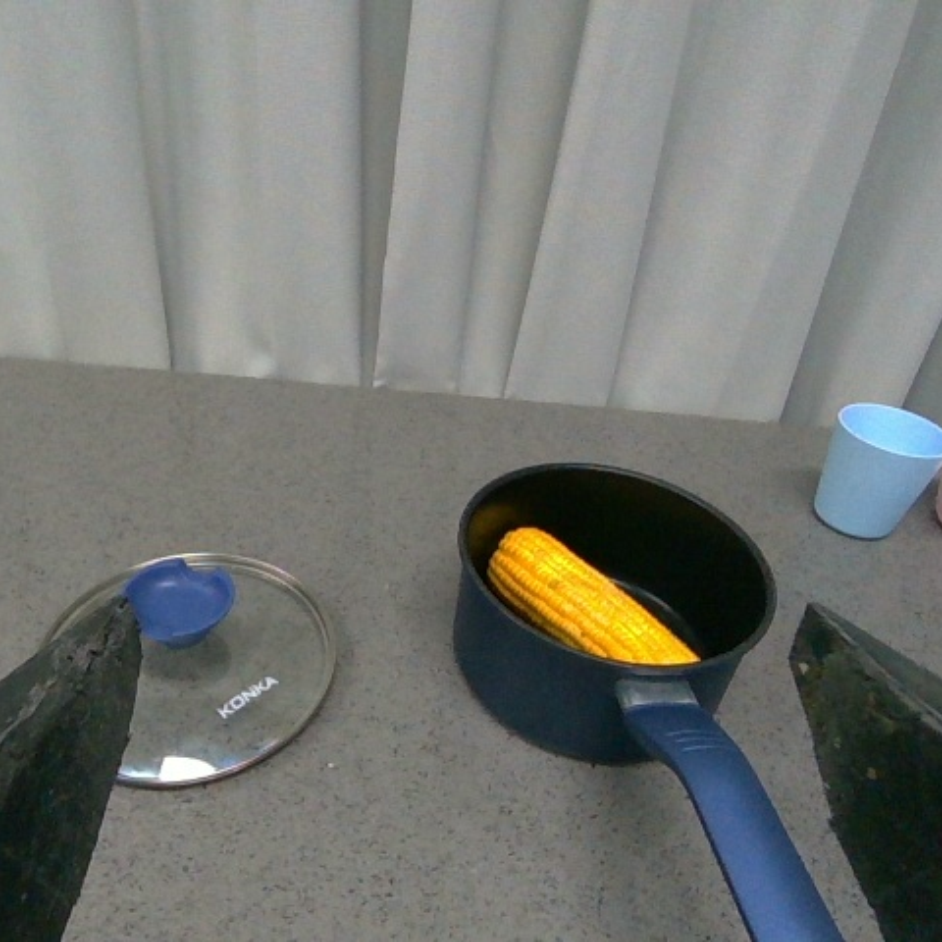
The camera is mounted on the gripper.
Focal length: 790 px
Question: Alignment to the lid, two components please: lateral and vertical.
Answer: That's 9.6 centimeters to the left and 24.9 centimeters down.

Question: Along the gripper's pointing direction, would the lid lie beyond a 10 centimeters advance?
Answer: yes

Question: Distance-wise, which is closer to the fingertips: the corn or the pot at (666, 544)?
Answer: Looks like the corn.

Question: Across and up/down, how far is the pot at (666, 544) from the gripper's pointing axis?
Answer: The sideways and vertical offset from the gripper's axis to the pot at (666, 544) is 16.4 centimeters to the right and 21.1 centimeters down.

